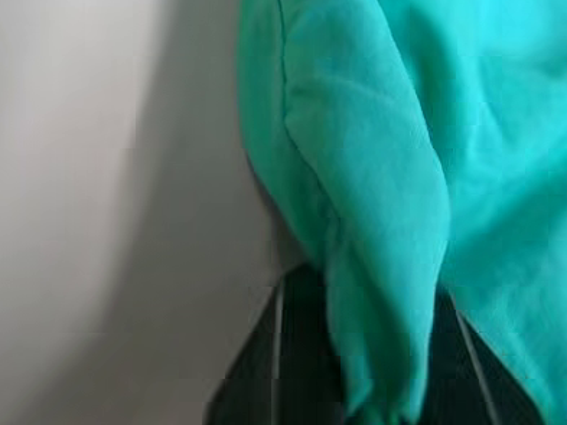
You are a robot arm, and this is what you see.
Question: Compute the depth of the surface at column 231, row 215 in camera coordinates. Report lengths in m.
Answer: 0.102 meters from the camera.

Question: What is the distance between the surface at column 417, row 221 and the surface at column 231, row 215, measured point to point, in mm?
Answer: Approximately 43 millimeters.

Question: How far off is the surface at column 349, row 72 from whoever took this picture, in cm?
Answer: Around 7.5 centimeters.

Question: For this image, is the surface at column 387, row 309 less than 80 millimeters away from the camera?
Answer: Yes.

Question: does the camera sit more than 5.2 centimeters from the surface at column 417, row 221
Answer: Yes.

